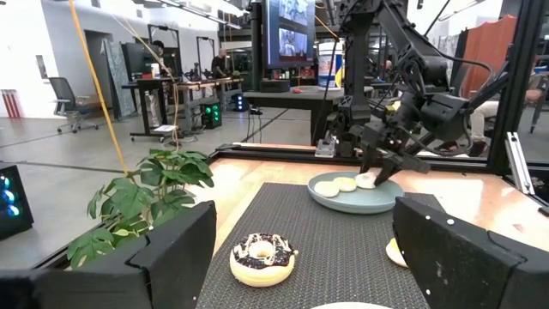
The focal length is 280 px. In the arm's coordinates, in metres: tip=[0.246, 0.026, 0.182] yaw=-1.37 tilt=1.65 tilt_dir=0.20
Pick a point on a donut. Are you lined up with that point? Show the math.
Donut: at (263, 253)
Going straight down, the gripper lands: below the picture
Gap right in the picture ≈ -0.027 m
Gap up in the picture ≈ 0.208 m
Picture right, in the arm's axes = (cos(yaw), sin(yaw)) = (cos(-1.37), sin(-1.37)) = (0.199, -0.980)
Picture up, in the arm's axes = (-sin(yaw), cos(yaw)) = (0.980, 0.199)
Move = gap right × picture right + gap up × picture up = -0.027 × (0.199, -0.980) + 0.208 × (0.980, 0.199) = (0.198, 0.068) m
Goal = tip + move = (0.246, 0.026) + (0.198, 0.068) = (0.444, 0.094) m
Length of the move = √(0.198² + 0.068²) = 0.209 m
Lined up (within 0.02 m)? 0.209 ≥ 0.02, so no
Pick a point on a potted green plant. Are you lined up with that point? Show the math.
Potted green plant: at (134, 205)
Going straight down, the gripper lands: below the picture
Gap right in the picture ≈ -0.190 m
Gap up in the picture ≈ 0.216 m
Picture right, in the arm's axes = (cos(yaw), sin(yaw)) = (cos(-1.37), sin(-1.37)) = (0.199, -0.980)
Picture up, in the arm's axes = (-sin(yaw), cos(yaw)) = (0.980, 0.199)
Move = gap right × picture right + gap up × picture up = -0.190 × (0.199, -0.980) + 0.216 × (0.980, 0.199) = (0.174, 0.229) m
Goal = tip + move = (0.246, 0.026) + (0.174, 0.229) = (0.420, 0.255) m
Length of the move = √(0.174² + 0.229²) = 0.288 m
Lined up (within 0.02 m)? 0.288 ≥ 0.02, so no
